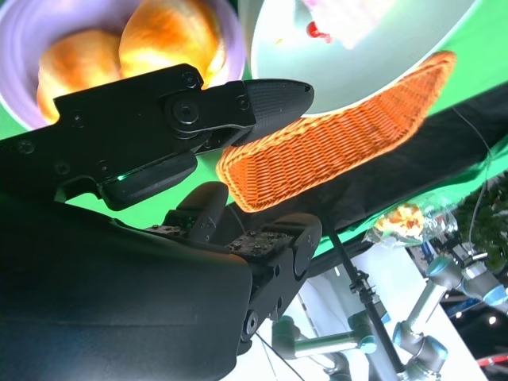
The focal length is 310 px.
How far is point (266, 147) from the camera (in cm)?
47.8
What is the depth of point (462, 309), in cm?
485.2
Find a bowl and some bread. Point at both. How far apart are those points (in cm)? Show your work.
Bowl: at (32, 24), depth: about 20.1 cm
Bread: at (168, 33), depth: about 21.0 cm
Offset across the image: about 8.7 cm
Depth offset = 21.0 - 20.1 = 0.9 cm
Straight-line distance = sqrt(offset across the image^2 + depth offset^2) = sqrt(8.7^2 + 0.9^2) = 8.7 cm
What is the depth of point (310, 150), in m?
0.474
